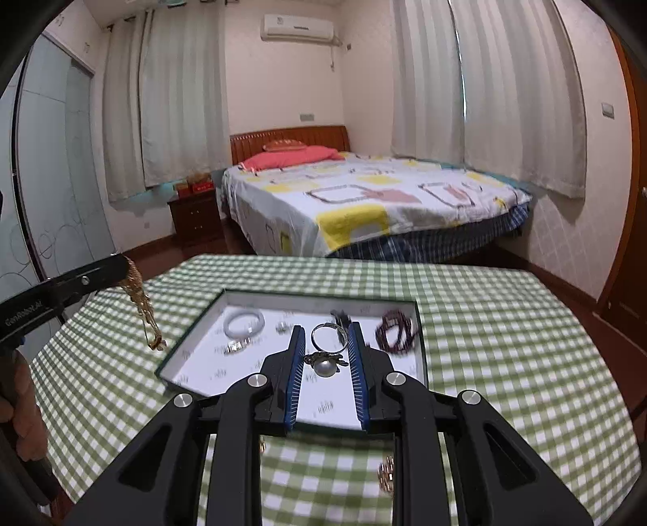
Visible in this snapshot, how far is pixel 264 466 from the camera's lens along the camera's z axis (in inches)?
7.45

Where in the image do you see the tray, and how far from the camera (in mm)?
(194, 344), 338 mm

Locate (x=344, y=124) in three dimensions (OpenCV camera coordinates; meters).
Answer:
(0.224, -1.816, 2.703)

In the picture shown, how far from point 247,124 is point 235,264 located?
7.532 ft

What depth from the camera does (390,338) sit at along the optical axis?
1.120ft

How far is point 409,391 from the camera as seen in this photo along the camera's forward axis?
0.072 metres

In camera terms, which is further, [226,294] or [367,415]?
[226,294]

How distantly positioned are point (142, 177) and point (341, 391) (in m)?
2.561

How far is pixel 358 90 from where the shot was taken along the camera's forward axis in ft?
7.479

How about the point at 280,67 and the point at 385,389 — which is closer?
the point at 385,389

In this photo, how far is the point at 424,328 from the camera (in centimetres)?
35.5

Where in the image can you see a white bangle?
(244, 322)

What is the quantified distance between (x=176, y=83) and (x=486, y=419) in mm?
2849

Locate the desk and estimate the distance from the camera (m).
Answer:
(505,323), 0.333 m

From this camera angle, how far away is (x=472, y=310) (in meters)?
0.376

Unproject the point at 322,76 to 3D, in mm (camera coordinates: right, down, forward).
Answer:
(-46, -2348, 2320)

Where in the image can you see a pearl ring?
(326, 356)

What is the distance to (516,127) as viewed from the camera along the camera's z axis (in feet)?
3.232

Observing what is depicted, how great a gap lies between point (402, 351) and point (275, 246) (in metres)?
0.753

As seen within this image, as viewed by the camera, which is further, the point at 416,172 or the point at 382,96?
the point at 382,96

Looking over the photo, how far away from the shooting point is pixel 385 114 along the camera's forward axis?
82.86 inches
